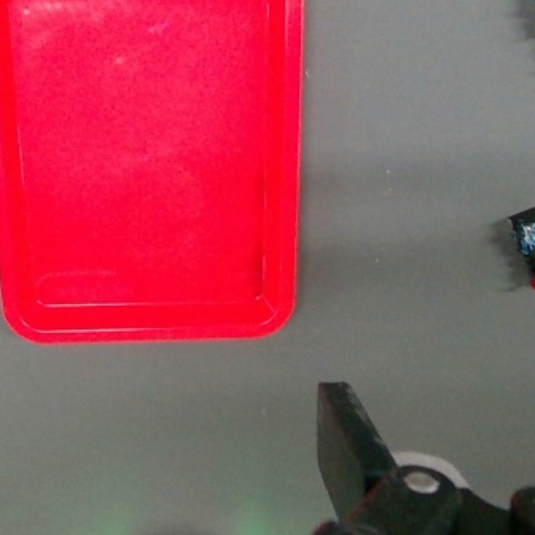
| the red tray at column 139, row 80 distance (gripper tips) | 15.6 inches |
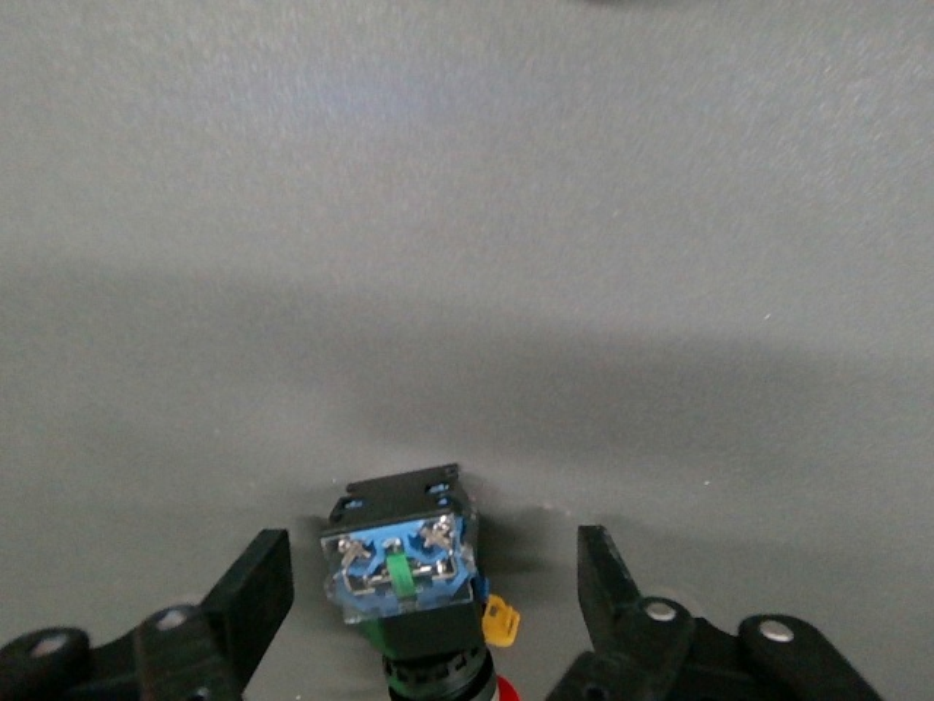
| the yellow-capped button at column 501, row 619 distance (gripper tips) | 1.2 inches |
